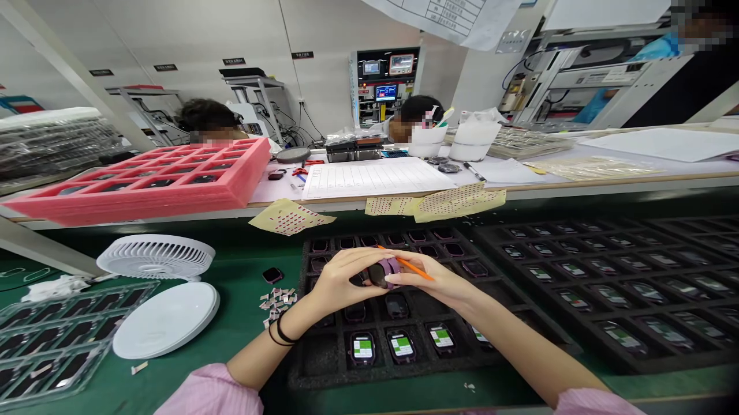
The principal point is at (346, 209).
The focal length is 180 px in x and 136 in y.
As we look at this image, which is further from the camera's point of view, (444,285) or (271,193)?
(271,193)

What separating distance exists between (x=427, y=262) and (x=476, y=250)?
307 millimetres

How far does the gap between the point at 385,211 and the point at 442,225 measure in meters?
0.276

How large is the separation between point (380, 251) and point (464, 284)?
10.7 centimetres

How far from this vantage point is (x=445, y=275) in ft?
0.731

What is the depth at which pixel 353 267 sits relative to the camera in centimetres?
22.9

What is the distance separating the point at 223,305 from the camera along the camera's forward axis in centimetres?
40.3

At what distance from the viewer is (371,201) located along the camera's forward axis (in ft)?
1.215

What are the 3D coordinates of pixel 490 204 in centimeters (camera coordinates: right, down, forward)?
(30.7, -1.3, 39.1)

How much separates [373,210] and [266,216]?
0.756ft

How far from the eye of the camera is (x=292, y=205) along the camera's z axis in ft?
1.219

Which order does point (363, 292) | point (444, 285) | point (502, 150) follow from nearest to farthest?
point (444, 285) → point (363, 292) → point (502, 150)

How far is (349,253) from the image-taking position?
25.4cm

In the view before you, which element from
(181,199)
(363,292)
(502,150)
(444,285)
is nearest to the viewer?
(444,285)

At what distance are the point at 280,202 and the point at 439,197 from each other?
31.9 centimetres

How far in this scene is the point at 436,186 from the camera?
0.360 meters

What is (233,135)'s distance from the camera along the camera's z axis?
1004 millimetres

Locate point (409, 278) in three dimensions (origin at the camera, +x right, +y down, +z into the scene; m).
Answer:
(0.075, 0.110, 0.219)

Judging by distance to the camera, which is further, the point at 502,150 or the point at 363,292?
the point at 502,150

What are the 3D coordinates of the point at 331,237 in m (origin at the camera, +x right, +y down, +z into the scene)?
(-0.041, 0.109, 0.537)

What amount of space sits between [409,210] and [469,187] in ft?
0.405

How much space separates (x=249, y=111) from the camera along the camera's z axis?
1.925 metres

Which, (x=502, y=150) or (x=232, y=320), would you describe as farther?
(x=502, y=150)
